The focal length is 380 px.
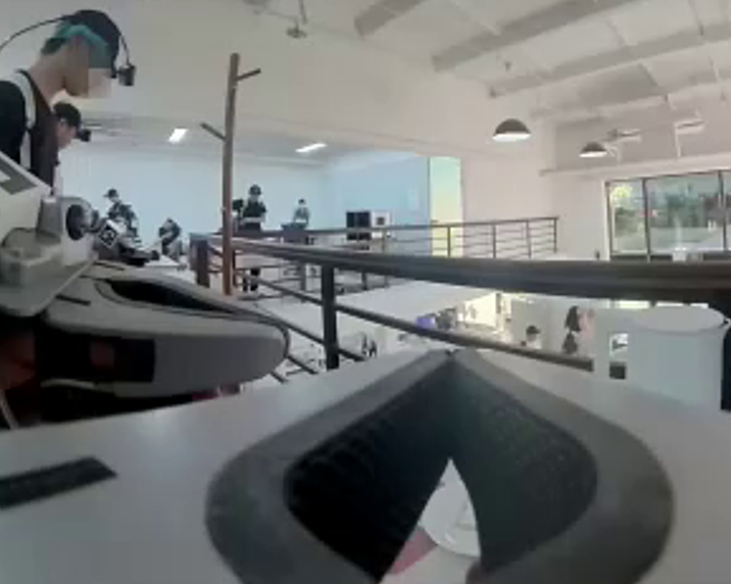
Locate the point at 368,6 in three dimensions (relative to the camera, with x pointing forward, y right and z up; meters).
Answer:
(3.810, -0.130, 3.415)

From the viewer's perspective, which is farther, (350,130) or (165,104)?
(350,130)

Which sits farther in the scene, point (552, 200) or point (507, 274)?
point (552, 200)

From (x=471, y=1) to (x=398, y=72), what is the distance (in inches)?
62.17

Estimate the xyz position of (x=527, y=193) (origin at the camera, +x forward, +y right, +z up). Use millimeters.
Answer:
(6227, 2875, 1675)

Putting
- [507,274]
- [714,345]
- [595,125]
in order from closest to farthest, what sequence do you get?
1. [714,345]
2. [507,274]
3. [595,125]

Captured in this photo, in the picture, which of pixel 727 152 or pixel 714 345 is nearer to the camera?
pixel 714 345

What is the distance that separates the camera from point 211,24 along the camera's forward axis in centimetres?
351.6

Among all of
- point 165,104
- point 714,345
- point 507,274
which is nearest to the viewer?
point 714,345

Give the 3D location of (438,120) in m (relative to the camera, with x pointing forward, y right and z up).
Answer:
(5.328, 1.066, 2.601)

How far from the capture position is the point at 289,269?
550.4cm

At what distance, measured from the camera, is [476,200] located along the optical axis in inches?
230.21

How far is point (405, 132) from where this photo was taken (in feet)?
16.87

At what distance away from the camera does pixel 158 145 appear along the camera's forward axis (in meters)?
4.72

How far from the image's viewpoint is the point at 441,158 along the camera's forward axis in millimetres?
5711

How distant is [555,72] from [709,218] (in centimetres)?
352.2

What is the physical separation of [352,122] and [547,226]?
3.97 m

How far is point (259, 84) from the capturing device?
4027 millimetres

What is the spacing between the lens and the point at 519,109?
5785mm

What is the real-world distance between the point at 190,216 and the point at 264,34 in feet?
8.61

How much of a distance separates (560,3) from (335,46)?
300.1cm

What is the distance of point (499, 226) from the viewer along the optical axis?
604.2 centimetres

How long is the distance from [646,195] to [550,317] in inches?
111.01
